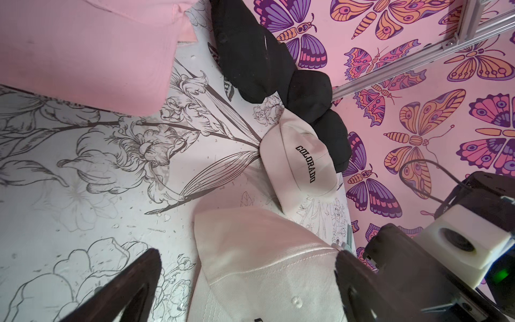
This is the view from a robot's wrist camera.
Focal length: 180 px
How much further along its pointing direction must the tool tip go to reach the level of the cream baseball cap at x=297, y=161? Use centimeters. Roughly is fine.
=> 29
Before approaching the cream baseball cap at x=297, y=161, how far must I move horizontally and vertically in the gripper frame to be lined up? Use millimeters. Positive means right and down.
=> [107, 99]
